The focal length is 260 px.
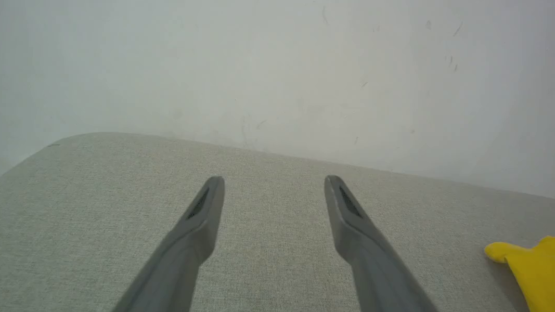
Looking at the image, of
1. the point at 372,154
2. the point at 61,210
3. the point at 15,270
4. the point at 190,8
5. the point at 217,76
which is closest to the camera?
the point at 15,270

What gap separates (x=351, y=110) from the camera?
557mm

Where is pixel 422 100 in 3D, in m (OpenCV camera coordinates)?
(0.317, -0.122, 0.547)

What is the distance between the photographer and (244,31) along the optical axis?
0.465m

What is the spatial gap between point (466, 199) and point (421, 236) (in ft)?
0.562

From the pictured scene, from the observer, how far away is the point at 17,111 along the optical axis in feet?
1.753

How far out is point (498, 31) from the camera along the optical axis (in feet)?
1.530

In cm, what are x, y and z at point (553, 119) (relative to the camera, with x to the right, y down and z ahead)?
(67.6, -8.9, 58.0)

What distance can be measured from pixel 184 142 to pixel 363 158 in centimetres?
41.6

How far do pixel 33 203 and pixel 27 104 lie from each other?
412 millimetres

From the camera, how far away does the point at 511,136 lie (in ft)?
1.983

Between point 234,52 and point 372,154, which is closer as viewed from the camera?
point 234,52

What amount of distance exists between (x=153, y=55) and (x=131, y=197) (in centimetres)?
32.0

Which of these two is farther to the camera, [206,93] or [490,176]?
[490,176]

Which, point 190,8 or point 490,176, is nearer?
point 190,8

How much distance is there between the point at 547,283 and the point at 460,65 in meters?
0.441

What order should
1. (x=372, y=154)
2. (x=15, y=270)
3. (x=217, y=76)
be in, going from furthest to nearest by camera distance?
(x=372, y=154), (x=217, y=76), (x=15, y=270)

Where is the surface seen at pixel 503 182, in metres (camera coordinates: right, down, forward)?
(0.629, 0.076, 0.684)

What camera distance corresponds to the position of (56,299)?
18.6 cm

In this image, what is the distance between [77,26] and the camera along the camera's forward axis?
0.452 metres

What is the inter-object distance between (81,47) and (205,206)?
56.3cm

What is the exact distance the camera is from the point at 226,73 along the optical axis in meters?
0.508

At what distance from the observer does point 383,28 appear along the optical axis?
1.522ft
